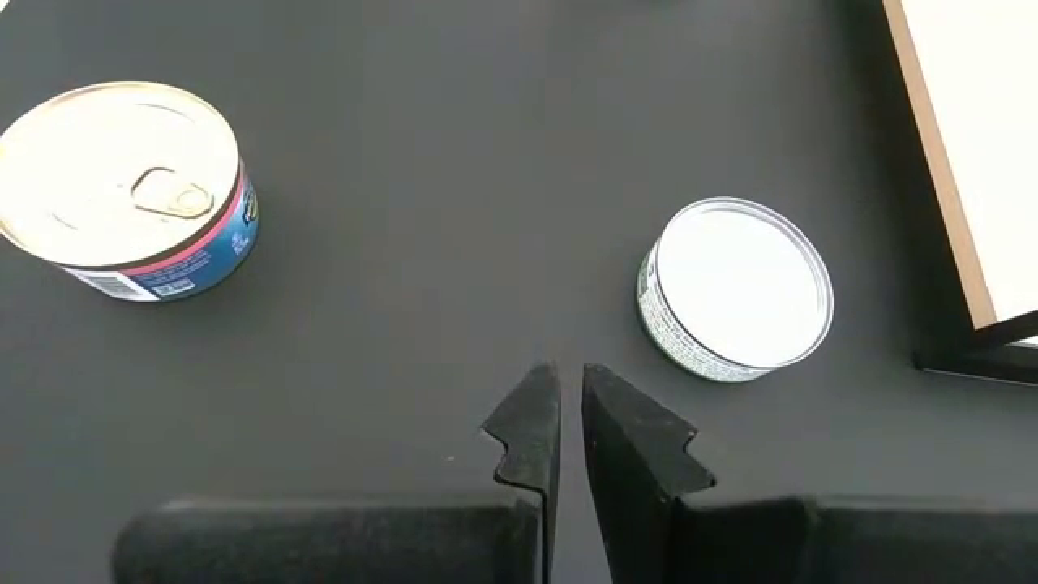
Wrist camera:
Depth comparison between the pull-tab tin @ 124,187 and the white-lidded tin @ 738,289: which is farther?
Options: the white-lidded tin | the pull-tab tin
the white-lidded tin
